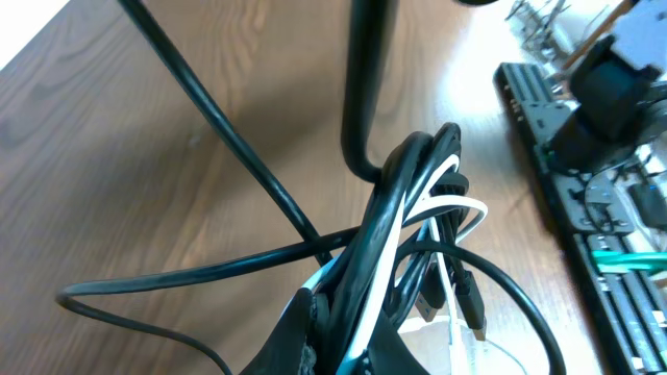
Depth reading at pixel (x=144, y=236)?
About 349 mm.
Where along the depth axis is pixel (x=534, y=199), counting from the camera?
About 404 mm.
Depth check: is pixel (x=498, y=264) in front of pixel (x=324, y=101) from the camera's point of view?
Yep.
